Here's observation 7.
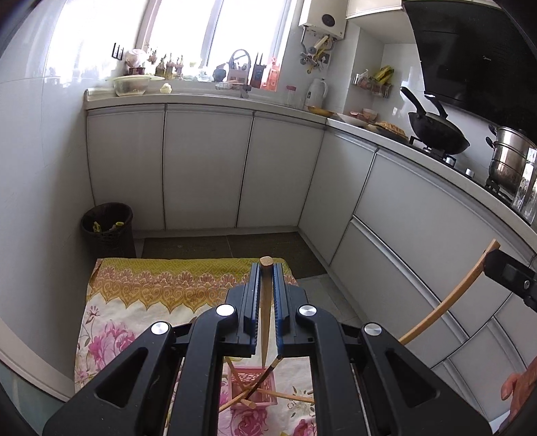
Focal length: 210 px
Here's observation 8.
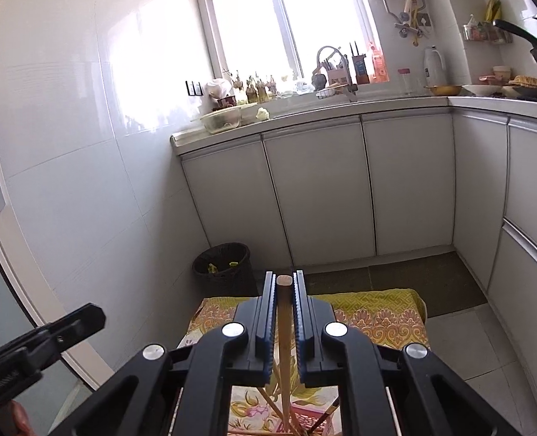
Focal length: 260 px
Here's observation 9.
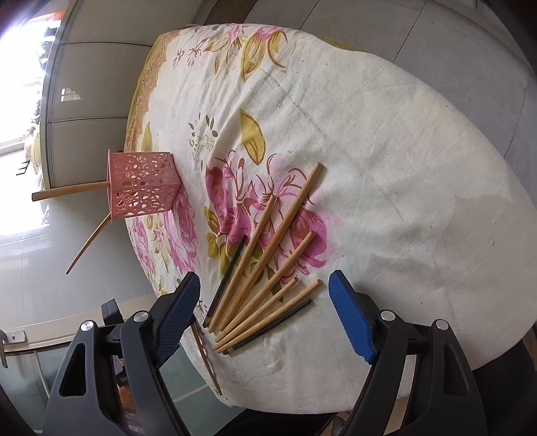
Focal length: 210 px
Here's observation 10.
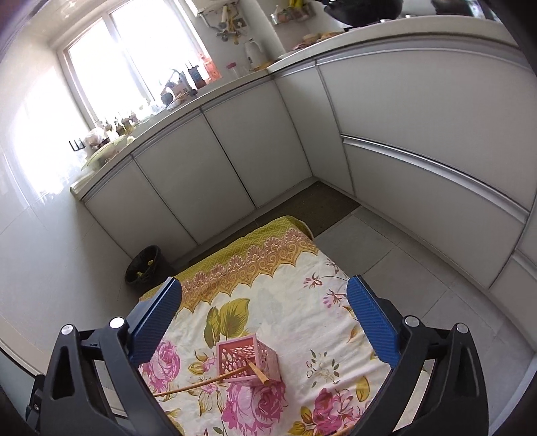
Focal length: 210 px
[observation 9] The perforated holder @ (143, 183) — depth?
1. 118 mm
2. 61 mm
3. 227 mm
3. 227 mm
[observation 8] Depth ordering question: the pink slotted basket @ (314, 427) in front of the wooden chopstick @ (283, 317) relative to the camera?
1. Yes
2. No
2. No
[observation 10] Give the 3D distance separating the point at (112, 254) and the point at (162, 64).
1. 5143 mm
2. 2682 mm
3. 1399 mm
3. 1399 mm
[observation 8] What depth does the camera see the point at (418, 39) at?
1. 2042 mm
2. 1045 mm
2. 1045 mm
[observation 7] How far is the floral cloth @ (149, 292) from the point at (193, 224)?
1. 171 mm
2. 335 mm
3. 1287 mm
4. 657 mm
4. 657 mm
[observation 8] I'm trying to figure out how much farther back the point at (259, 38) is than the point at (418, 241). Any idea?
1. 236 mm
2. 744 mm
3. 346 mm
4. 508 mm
3. 346 mm
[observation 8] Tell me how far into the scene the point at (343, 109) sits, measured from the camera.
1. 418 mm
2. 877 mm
2. 877 mm
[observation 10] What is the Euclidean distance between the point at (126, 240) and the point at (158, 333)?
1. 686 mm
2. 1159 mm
2. 1159 mm
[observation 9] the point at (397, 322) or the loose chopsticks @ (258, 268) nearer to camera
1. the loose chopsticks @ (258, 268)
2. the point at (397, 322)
2. the point at (397, 322)
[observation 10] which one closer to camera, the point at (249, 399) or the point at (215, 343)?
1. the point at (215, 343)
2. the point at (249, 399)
2. the point at (249, 399)
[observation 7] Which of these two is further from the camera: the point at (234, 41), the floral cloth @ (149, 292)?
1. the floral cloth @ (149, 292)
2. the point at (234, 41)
2. the point at (234, 41)
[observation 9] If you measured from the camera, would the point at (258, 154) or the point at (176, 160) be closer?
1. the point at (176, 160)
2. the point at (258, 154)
2. the point at (258, 154)
